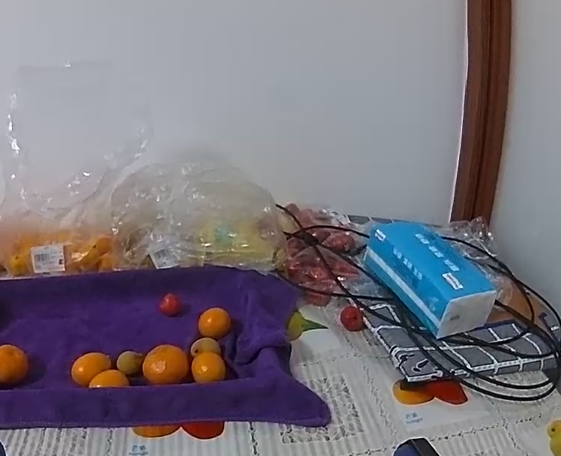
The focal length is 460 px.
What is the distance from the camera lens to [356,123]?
0.702 m

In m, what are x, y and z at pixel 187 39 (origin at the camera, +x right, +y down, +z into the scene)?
(-0.119, -0.270, 0.606)

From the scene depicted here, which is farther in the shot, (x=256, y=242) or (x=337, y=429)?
(x=256, y=242)

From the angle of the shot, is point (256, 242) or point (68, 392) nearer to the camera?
point (68, 392)

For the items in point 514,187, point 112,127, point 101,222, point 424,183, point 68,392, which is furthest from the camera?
point 424,183

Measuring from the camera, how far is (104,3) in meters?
0.560

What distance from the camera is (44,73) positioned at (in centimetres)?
46.1

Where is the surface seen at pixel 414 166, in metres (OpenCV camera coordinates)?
(0.224, -0.106, 0.747)

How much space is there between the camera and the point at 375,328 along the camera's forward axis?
488 millimetres

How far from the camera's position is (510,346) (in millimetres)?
472

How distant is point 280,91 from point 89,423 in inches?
20.20

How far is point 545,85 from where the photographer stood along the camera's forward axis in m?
0.556

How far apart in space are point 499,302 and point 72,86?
58.4cm

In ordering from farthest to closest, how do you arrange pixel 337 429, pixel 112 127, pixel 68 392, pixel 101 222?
pixel 101 222, pixel 112 127, pixel 337 429, pixel 68 392

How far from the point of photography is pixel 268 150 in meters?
0.696

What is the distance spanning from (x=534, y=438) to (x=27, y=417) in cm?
47.4

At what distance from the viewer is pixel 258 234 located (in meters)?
0.526

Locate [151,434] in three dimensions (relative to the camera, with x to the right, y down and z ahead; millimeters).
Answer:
(-108, 175, 353)

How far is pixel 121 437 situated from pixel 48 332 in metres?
0.183

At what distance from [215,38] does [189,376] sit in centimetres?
45.9

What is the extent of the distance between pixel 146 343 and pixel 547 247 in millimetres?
548

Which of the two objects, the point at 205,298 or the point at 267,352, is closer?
the point at 267,352

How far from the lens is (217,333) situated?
0.460 metres
